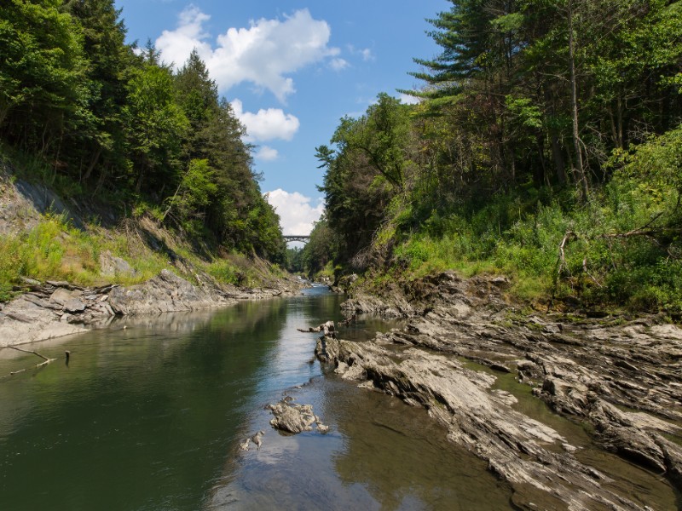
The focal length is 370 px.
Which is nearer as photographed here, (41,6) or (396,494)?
(396,494)

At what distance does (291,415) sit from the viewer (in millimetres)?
9133

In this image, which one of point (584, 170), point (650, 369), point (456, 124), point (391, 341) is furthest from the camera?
point (456, 124)

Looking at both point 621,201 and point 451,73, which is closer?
point 621,201

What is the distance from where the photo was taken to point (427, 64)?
30391 millimetres

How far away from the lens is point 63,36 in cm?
2328

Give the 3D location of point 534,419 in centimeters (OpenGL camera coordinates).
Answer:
(444, -376, -849)

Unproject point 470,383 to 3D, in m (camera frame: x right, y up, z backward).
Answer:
(3.45, -3.42, -9.90)

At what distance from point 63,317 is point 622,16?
35165 mm

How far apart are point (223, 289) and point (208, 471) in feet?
129

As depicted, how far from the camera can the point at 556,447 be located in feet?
23.8

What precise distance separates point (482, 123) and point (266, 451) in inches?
1155

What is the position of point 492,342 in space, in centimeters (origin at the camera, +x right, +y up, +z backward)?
(629, -363, -1542)

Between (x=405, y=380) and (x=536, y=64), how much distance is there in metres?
22.1

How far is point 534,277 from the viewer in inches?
763

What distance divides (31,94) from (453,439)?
29.4 metres

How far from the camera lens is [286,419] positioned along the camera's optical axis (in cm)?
898

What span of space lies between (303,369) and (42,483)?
8605 millimetres

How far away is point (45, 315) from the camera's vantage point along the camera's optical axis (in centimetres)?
1872

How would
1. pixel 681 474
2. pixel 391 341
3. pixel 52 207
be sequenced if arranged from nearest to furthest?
pixel 681 474
pixel 391 341
pixel 52 207

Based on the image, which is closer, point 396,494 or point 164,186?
point 396,494

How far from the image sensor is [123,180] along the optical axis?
3875 cm

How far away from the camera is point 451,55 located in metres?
29.4
